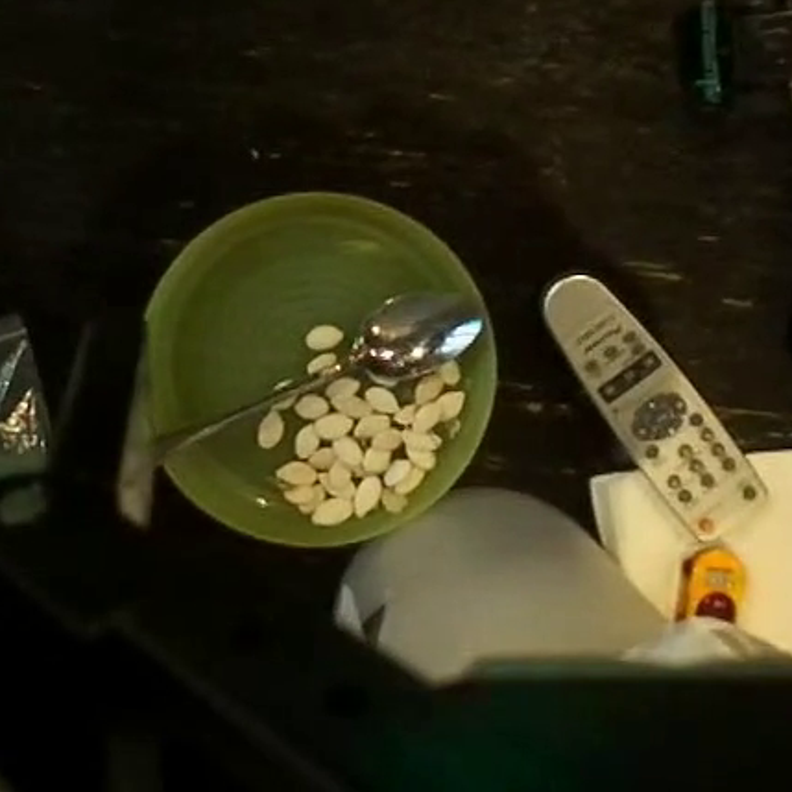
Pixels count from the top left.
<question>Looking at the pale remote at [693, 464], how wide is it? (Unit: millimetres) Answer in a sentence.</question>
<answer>The breadth of the pale remote at [693, 464] is about 45 mm.</answer>
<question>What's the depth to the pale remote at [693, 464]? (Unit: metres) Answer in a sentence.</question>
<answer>The z-distance from the camera to the pale remote at [693, 464] is 0.700 m.</answer>
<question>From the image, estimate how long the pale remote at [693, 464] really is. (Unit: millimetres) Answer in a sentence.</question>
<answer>At its longest, the pale remote at [693, 464] measures roughly 161 mm.</answer>
